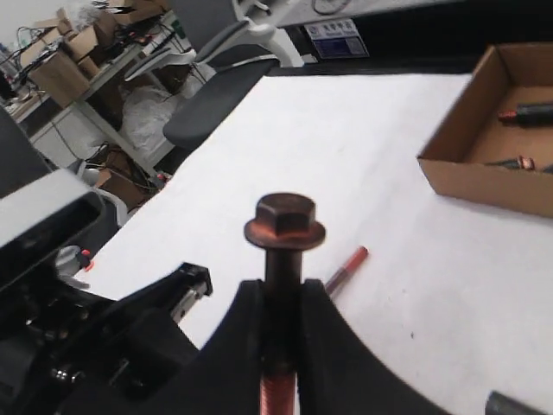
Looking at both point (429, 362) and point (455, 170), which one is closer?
point (429, 362)

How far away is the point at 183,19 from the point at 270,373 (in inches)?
70.30

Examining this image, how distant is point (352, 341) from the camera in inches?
3.26

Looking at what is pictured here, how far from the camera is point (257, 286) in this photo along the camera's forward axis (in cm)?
10.8

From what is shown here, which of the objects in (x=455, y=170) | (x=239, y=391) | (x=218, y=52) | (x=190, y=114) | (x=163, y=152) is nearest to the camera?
(x=239, y=391)

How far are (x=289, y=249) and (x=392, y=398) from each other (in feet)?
0.119

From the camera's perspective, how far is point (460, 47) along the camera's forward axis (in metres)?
0.538

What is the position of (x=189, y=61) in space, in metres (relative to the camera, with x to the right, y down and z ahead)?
(-0.394, -0.544, 1.841)

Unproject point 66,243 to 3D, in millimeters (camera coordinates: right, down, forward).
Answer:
(-87, 23, 173)

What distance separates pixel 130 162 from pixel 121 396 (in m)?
2.332

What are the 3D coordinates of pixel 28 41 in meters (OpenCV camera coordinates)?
(-1.474, -0.850, 2.491)

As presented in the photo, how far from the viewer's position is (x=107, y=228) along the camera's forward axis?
147.4cm

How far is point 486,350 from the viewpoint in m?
0.284

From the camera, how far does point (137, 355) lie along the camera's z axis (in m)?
0.164

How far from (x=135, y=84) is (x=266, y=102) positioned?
206.4 centimetres

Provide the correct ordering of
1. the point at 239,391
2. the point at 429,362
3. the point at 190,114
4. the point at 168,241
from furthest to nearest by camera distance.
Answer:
1. the point at 190,114
2. the point at 168,241
3. the point at 429,362
4. the point at 239,391

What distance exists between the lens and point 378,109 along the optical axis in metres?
0.526

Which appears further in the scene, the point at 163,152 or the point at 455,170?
the point at 163,152

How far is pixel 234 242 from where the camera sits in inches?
19.80

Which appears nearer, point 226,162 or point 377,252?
point 377,252

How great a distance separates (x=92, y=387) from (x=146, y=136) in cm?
230.7

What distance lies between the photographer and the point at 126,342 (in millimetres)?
167

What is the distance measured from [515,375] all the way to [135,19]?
2.199 metres
